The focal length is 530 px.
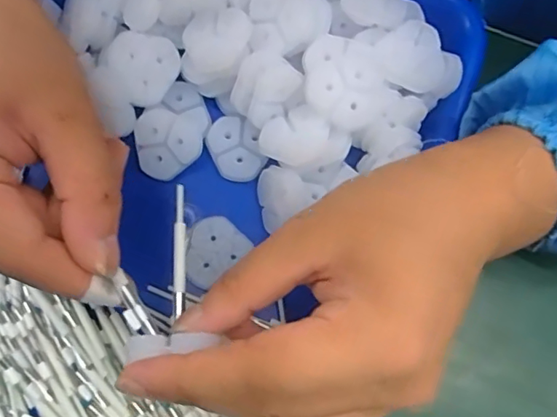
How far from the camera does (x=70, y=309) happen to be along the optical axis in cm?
26.3

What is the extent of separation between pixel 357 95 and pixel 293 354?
14.1 cm

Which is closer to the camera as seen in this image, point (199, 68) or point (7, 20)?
point (7, 20)

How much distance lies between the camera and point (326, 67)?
0.266 meters

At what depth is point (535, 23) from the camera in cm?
33.1

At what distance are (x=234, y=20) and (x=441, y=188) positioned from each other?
14.5cm

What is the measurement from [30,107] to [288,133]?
0.128 m

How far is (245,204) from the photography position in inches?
11.69

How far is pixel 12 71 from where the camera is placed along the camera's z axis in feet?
0.600

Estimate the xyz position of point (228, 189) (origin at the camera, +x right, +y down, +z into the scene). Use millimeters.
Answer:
(-29, -10, 300)

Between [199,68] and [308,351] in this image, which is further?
[199,68]

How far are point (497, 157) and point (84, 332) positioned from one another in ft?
0.675

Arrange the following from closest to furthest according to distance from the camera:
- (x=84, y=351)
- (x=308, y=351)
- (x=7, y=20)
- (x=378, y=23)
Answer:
(x=308, y=351)
(x=7, y=20)
(x=84, y=351)
(x=378, y=23)

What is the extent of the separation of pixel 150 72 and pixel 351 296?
0.173 m

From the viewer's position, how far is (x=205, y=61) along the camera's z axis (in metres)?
0.275

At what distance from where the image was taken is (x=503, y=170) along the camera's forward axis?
21.7 centimetres

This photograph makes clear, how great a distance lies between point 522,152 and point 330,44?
0.351 feet

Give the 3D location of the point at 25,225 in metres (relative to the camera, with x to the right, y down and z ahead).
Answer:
(-0.087, 0.006, 0.176)

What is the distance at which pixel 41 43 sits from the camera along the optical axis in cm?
19.5

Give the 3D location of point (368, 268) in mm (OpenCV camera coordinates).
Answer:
(30, 21, 183)

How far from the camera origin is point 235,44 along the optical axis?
0.904 ft

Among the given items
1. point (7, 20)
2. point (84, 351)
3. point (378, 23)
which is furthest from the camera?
point (378, 23)

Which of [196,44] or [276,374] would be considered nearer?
[276,374]
